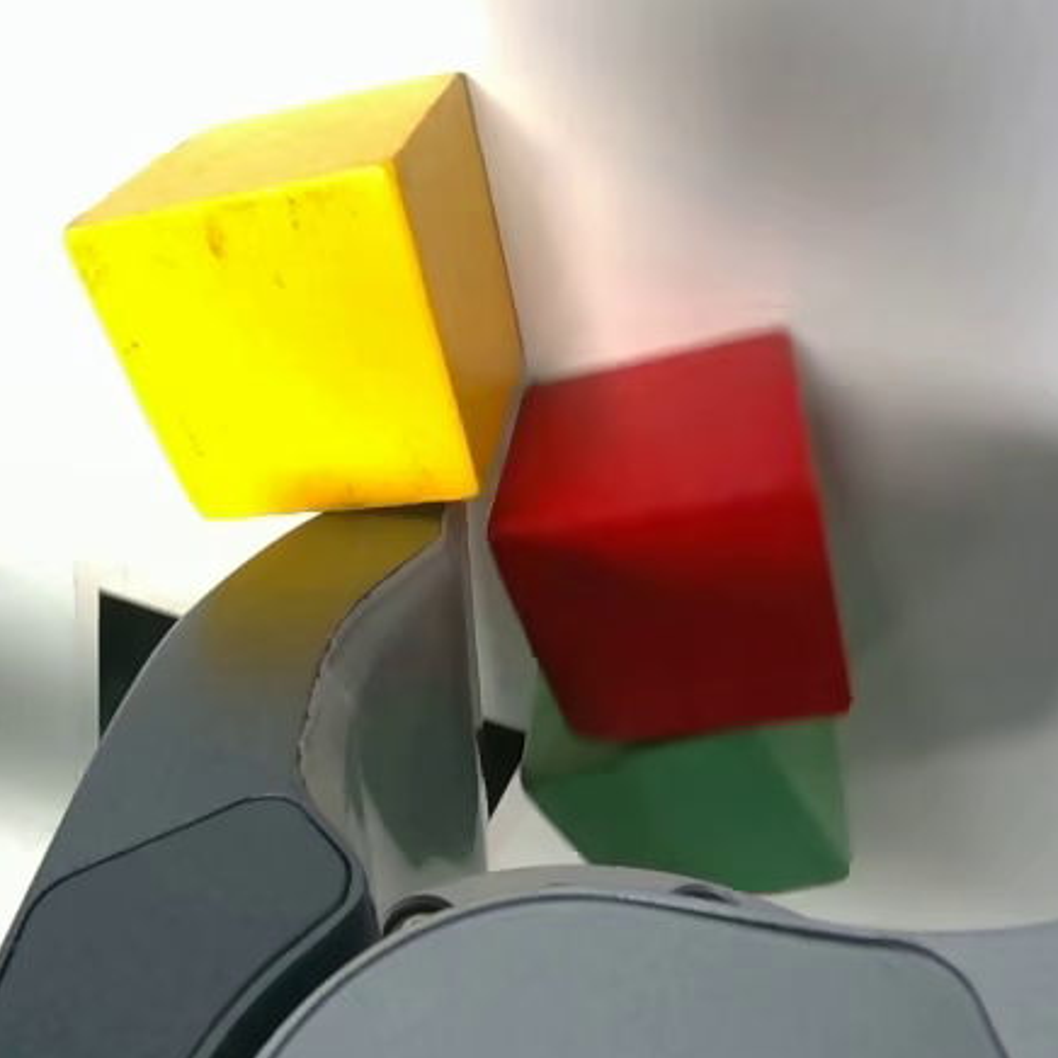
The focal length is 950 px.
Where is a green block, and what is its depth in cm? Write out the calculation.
Position in the image: (717, 794)
Opposite edges: (521, 769), (846, 812)
Span in pixels = √((846 - 521)² + (812 - 769)²) = 328 px
Actual span ≈ 5.1 cm
Depth = focal length × actual span / span in pixels = 950 × 5.1 / 328 = 14.8 cm
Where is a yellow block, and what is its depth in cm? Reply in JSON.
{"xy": [297, 297], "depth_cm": 10.0}
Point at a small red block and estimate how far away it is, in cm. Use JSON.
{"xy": [678, 537], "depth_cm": 11.4}
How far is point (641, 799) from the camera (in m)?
0.14
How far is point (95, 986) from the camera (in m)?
0.06
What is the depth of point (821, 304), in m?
0.13
